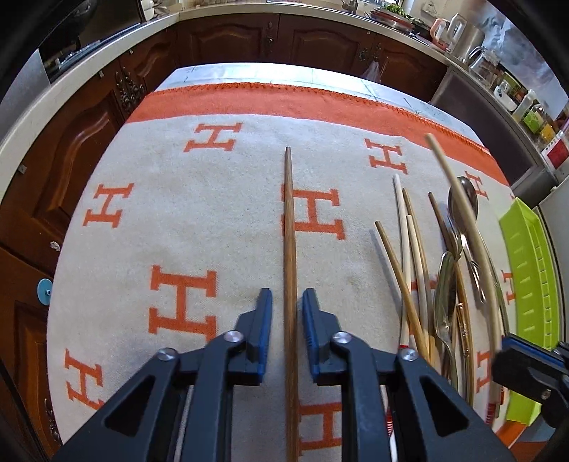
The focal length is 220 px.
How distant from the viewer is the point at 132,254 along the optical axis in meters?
0.128

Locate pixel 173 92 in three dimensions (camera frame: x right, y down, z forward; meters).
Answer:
(-0.149, -0.202, 0.218)

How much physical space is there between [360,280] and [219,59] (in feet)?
2.836

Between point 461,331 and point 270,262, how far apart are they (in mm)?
168

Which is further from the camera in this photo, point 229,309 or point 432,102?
point 432,102

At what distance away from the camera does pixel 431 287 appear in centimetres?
14.2

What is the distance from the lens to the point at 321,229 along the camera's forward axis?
153 millimetres

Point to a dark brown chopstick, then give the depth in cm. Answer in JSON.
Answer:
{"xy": [289, 213], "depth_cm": 15.4}

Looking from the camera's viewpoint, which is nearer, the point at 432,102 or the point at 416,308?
the point at 416,308

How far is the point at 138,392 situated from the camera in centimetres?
4.6

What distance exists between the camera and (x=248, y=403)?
3.94 inches

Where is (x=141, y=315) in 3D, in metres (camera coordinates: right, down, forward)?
(-0.091, 0.047, 0.113)

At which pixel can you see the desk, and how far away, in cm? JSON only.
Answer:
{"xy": [249, 73], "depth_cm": 26.1}

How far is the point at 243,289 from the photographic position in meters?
0.129

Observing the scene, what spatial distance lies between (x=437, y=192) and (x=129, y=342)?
302 mm

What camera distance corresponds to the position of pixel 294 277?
13.5cm

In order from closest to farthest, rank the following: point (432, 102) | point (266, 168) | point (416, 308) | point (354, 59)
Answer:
point (416, 308) → point (266, 168) → point (354, 59) → point (432, 102)

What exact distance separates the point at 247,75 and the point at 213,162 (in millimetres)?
205

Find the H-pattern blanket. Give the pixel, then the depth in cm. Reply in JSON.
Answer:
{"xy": [178, 199], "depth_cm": 15.0}

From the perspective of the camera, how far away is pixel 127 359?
0.099 metres
